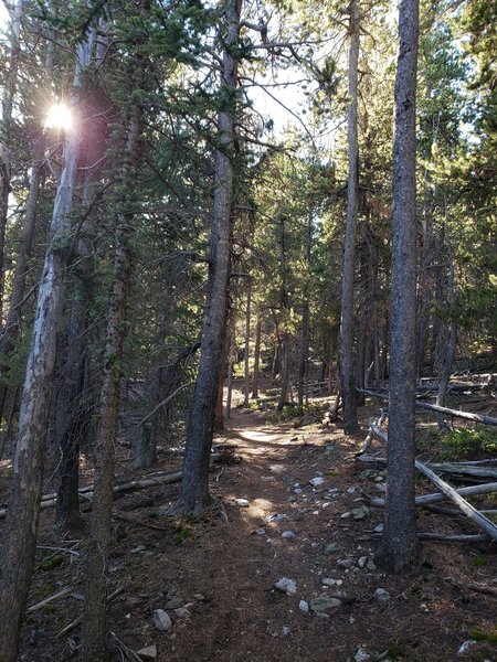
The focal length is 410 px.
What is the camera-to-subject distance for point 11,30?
933 cm

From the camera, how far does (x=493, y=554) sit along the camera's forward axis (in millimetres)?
5543

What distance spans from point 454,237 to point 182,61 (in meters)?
12.4

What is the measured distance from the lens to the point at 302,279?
72.3ft

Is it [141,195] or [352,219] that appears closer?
[141,195]

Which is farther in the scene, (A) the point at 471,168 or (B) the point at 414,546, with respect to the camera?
(A) the point at 471,168

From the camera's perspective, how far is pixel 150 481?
1038 cm

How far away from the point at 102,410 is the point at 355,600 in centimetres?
395

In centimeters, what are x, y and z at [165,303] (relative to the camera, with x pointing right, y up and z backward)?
(-179, 58, -890)

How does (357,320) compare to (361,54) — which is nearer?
(361,54)

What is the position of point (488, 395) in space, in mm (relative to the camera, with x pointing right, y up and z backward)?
(8357, -2248, -14414)

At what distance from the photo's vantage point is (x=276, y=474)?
36.6 ft

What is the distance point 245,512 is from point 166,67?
8422mm

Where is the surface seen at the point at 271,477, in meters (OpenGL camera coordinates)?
(0.60, -3.88, -10.98)

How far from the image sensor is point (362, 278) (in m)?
18.5

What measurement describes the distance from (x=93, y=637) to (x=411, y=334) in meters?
5.31

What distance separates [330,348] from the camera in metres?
23.0

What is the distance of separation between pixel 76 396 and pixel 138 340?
206 cm

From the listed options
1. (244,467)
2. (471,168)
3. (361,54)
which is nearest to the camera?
(471,168)

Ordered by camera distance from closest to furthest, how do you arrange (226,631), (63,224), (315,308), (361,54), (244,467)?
(226,631)
(63,224)
(244,467)
(361,54)
(315,308)

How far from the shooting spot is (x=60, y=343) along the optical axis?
25.7 feet

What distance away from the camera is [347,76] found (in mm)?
14336

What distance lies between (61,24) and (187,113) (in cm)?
191
